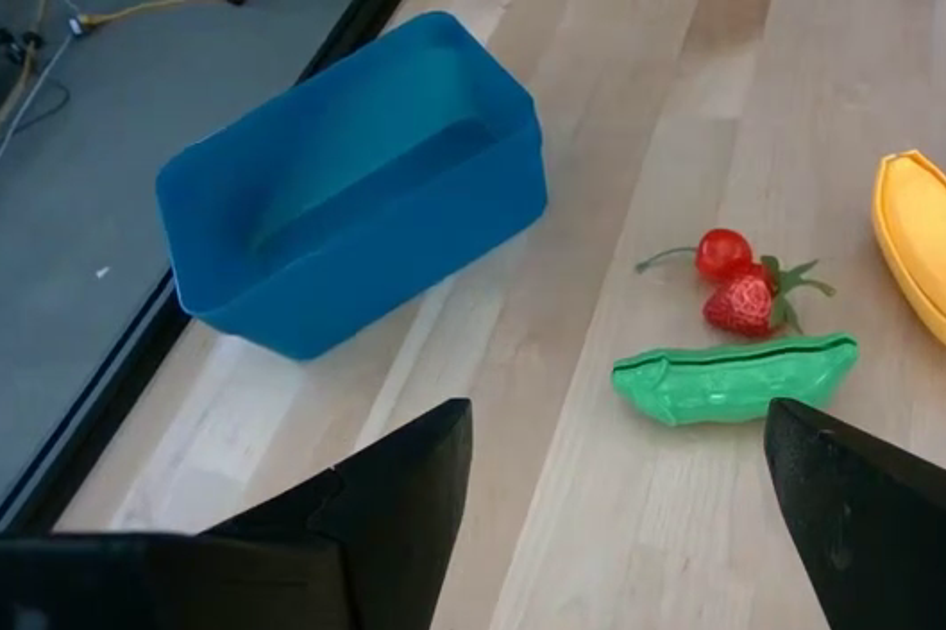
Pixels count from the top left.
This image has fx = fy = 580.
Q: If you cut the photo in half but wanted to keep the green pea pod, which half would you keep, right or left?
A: right
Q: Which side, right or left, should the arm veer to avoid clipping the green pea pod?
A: left
